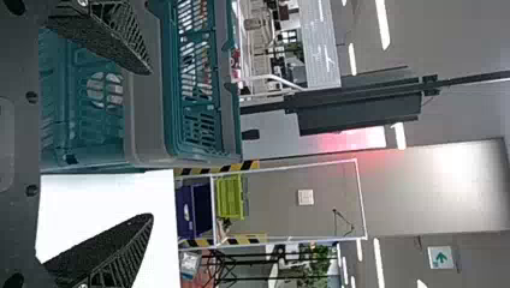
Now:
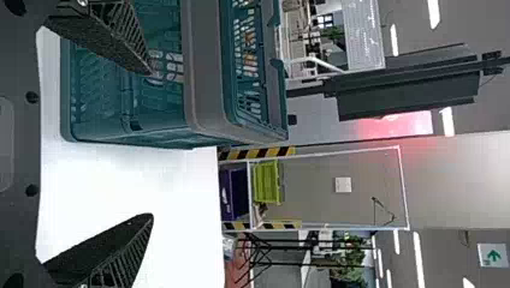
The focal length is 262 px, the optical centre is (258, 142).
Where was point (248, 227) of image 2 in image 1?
[212, 243]
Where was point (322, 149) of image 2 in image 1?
[285, 162]
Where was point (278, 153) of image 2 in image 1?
[242, 167]
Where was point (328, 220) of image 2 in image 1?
[292, 233]
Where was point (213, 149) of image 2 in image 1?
[168, 171]
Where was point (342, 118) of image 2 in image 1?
[303, 132]
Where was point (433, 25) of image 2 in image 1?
[384, 47]
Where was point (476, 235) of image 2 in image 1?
[426, 239]
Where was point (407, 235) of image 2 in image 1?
[368, 244]
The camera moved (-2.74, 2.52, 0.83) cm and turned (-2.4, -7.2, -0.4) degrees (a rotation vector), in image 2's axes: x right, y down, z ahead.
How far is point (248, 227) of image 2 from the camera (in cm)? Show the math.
In image 1: (212, 243)
Lens distortion: small
Without the rotation = (212, 243) rotated by (2.4, 7.2, 0.4) degrees = (245, 229)
Disparity in x = 245 - 248 = -3 px, too small to triangulate
Depth ≈ 208.5 cm
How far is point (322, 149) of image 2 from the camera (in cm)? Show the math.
In image 1: (285, 162)
Lens distortion: small
Without the rotation = (285, 162) rotated by (2.4, 7.2, 0.4) degrees = (319, 152)
Disparity in x = 319 - 322 = -3 px, too small to triangulate
Depth ≈ 225.6 cm
